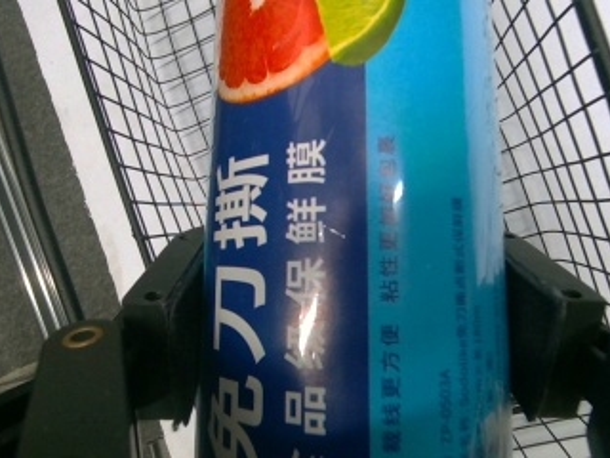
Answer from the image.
Depth reading at point (328, 155)?
60 mm

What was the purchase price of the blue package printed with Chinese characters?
The photo does not show what was paid for the package, so its price cannot be determined.

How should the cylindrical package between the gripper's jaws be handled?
It should be held with a firm but gentle grip around its sides so that it neither slips nor becomes crushed.

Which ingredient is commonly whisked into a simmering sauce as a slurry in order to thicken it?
Cornstarch mixed with cold water.

Does the camera see point (16, 313) from a shorter distance than the blue tube located at (353, 237)?
No

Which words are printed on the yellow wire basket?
The wire basket is black rather than yellow, and no words are visible on it.

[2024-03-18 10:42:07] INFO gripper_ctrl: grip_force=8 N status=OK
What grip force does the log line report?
The log line reports a grip force of 8 N.

